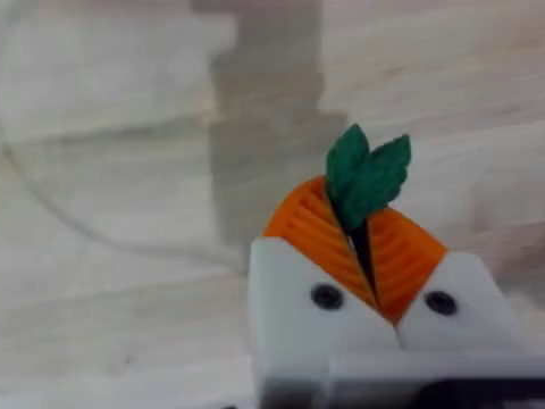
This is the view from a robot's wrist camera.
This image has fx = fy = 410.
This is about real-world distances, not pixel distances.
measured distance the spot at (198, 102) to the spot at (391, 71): 151 mm.
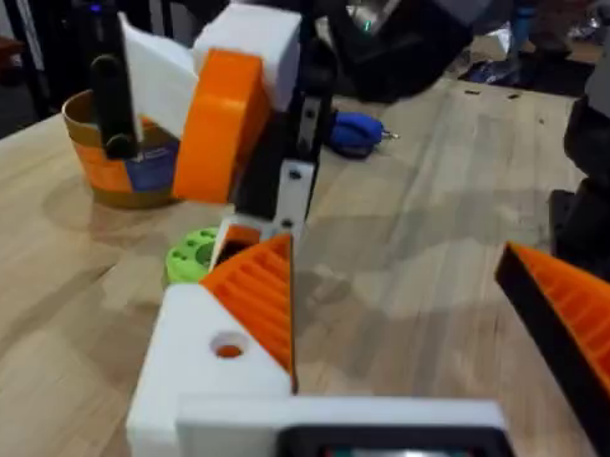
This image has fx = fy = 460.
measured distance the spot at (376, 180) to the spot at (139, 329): 340 mm.
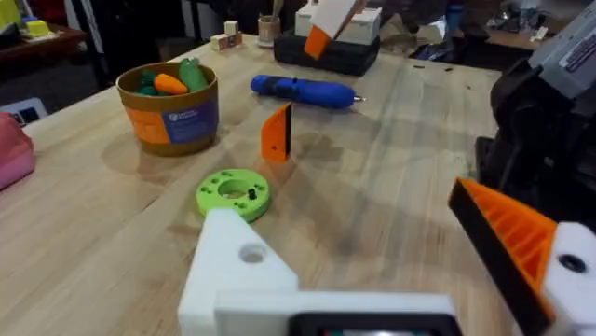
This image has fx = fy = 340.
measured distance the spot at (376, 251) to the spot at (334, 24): 250 mm.
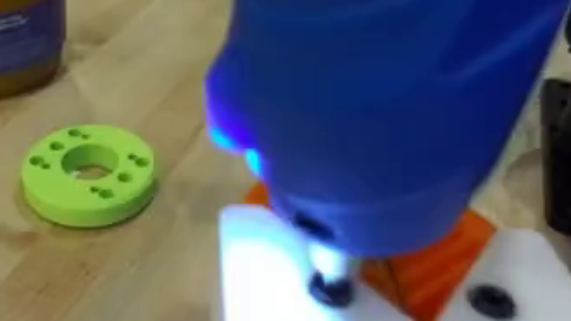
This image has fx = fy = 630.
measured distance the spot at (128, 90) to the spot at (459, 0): 450 mm.
